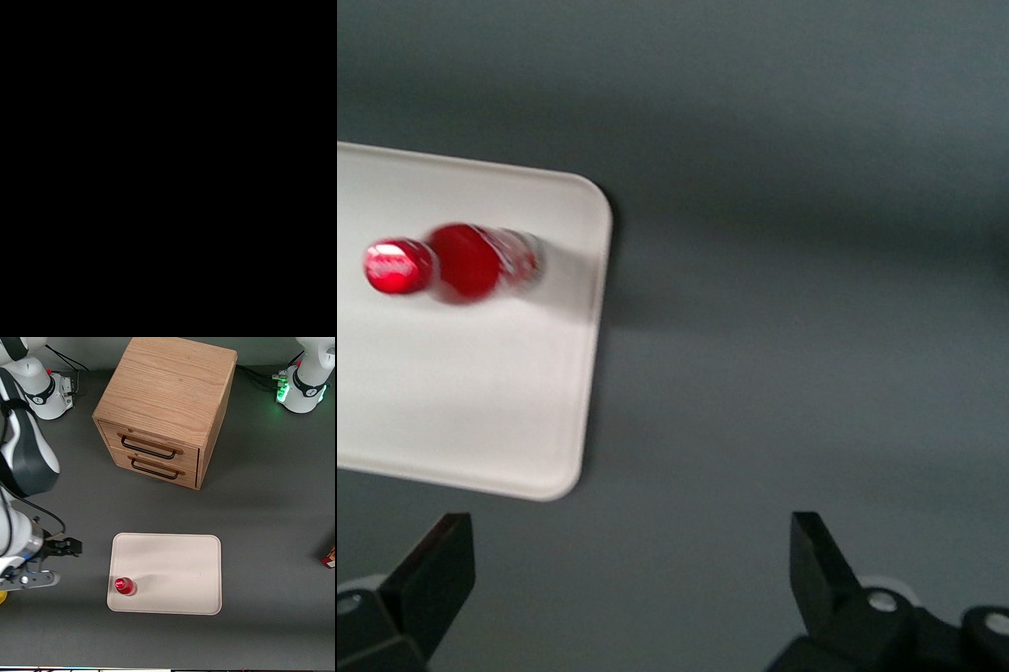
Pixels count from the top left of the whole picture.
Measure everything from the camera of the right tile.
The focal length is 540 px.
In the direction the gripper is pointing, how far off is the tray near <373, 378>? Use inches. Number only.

11.8

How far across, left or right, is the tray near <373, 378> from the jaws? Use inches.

left 9.2

